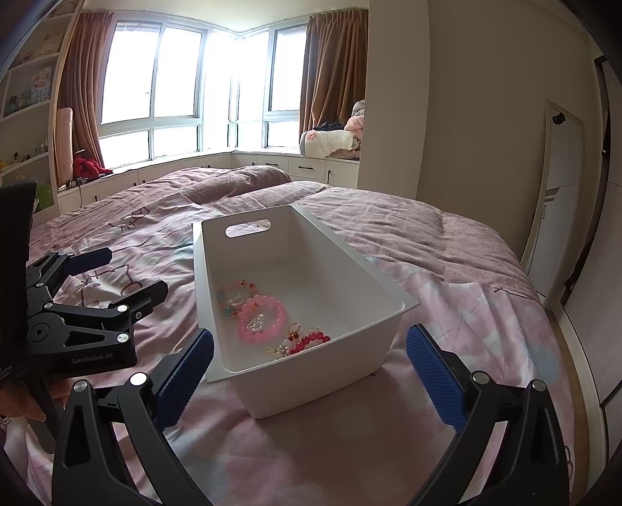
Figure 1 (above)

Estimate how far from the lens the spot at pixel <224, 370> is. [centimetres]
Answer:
around 14.0 cm
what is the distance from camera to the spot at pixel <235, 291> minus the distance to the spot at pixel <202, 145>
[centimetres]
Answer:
around -211.8 cm
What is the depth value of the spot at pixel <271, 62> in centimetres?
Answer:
around 212.1 cm
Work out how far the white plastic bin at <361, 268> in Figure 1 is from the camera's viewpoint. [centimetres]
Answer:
around 25.0 cm
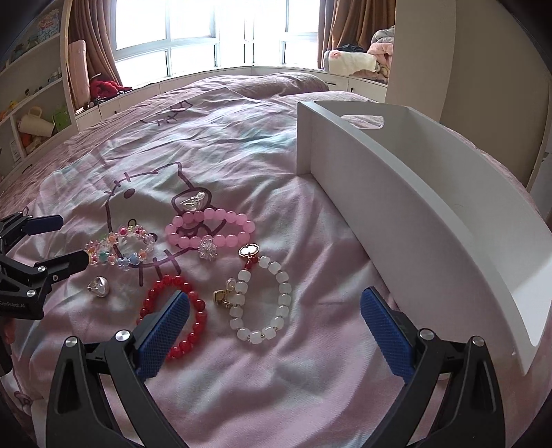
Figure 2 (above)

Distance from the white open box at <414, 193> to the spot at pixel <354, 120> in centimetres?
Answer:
around 44.3 cm
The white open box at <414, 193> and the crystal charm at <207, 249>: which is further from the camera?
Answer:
the crystal charm
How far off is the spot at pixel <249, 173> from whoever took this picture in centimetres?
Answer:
around 25.3 cm
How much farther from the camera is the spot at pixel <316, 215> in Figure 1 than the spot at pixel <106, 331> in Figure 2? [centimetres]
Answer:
54.4 cm
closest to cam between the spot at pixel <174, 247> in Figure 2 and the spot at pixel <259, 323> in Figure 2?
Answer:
the spot at pixel <259, 323> in Figure 2
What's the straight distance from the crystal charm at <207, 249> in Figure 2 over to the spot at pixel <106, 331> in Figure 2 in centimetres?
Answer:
around 12.7 cm
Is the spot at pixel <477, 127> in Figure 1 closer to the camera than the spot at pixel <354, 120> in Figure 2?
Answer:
no
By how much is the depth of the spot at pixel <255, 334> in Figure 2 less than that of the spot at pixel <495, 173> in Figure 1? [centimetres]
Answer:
89.9 cm
